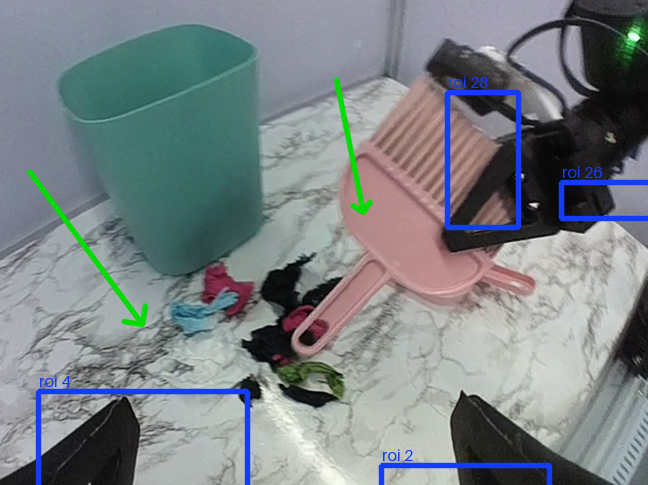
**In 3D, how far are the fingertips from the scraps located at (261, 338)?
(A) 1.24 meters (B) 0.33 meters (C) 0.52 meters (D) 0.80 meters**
(B) 0.33 meters

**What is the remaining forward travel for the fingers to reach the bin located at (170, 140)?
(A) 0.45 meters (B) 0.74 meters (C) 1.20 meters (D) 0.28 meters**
(D) 0.28 meters

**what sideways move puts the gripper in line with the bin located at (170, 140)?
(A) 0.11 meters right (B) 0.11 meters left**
(B) 0.11 meters left

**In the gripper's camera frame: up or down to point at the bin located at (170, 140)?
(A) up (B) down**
(A) up

